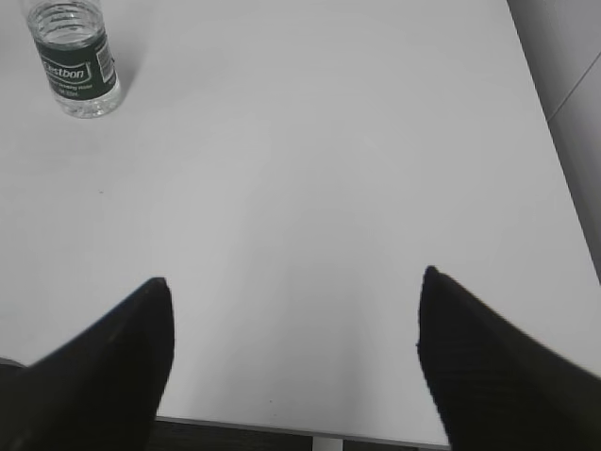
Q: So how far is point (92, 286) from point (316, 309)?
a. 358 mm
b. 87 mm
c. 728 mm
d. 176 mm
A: d. 176 mm
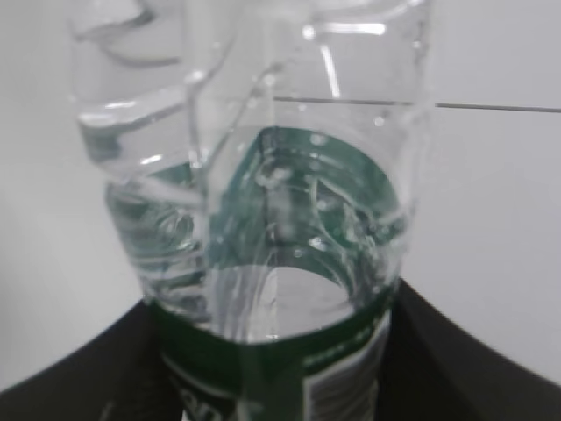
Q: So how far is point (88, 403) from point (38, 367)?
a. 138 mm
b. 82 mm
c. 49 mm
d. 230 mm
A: d. 230 mm
